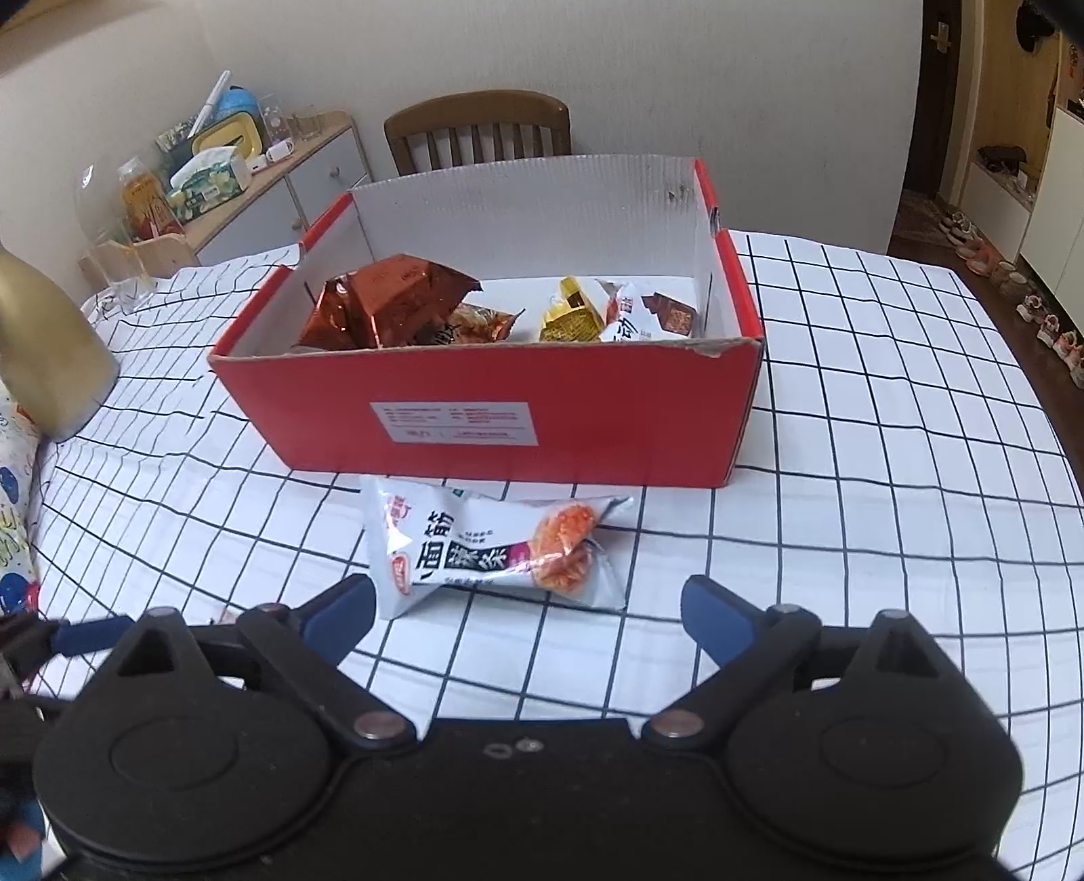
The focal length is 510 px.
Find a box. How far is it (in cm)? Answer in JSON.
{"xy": [630, 414], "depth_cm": 22.0}
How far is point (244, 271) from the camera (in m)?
0.521
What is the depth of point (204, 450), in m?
0.347
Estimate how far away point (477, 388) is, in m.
0.218
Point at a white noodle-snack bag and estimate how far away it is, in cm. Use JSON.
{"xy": [427, 537], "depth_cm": 23.1}
